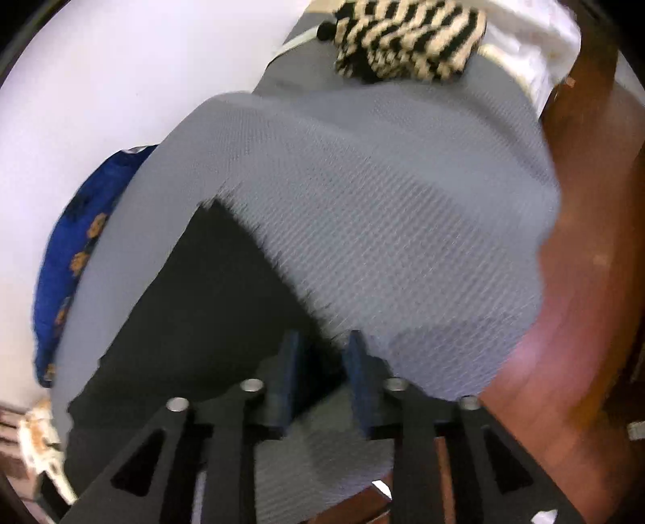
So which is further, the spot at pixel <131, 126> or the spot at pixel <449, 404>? the spot at pixel <131, 126>
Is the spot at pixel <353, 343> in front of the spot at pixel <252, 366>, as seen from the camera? yes
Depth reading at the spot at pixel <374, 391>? around 79 mm
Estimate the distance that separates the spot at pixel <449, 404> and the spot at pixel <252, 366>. around 112 mm
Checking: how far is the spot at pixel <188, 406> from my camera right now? around 65 mm
